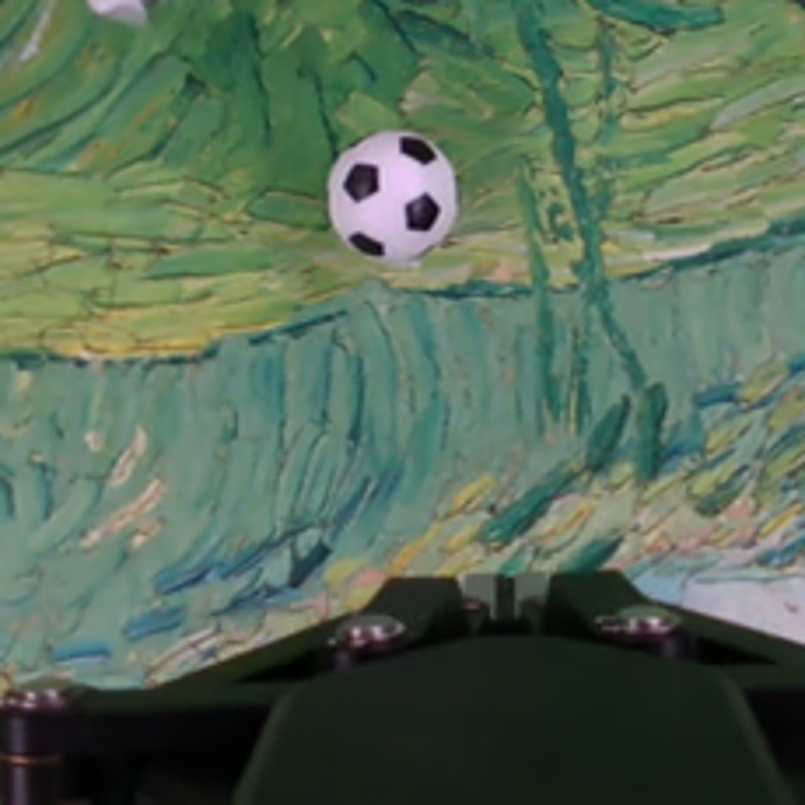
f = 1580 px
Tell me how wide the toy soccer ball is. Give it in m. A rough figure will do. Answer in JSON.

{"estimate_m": 0.03}

